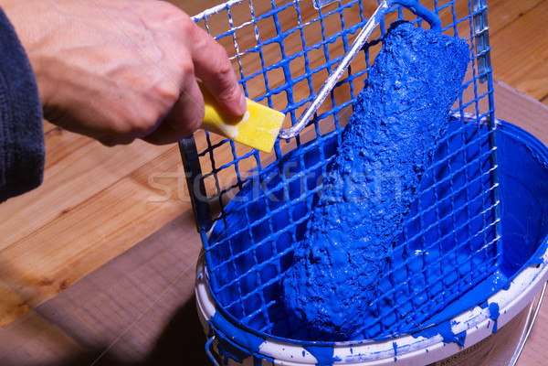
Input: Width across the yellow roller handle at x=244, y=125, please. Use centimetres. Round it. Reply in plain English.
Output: The width across the yellow roller handle at x=244, y=125 works out to 3cm.
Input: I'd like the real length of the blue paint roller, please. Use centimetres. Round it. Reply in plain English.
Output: The longest side of the blue paint roller is approximately 24cm.
